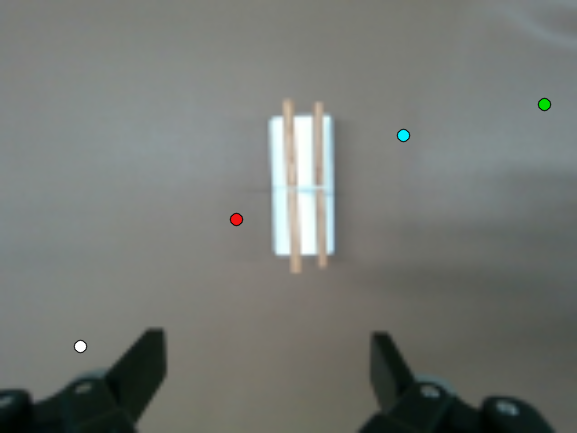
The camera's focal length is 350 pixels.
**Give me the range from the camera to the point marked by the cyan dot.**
23.5 inches

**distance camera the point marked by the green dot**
23.0 inches

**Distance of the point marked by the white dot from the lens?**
25.7 inches

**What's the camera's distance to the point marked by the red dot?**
24.4 inches

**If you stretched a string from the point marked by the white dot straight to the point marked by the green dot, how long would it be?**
36.8 inches

